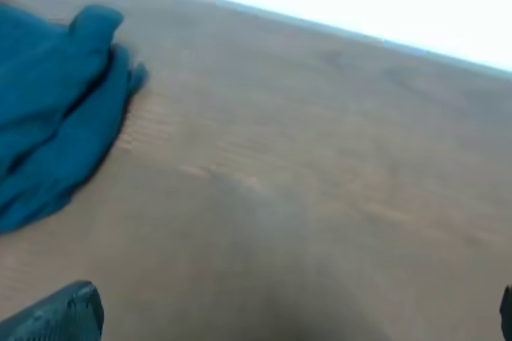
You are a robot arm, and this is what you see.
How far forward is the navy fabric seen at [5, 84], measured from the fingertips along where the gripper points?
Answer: 23.6cm
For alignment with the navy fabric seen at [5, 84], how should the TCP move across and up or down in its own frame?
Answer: Left: 22.3cm / down: 2.4cm
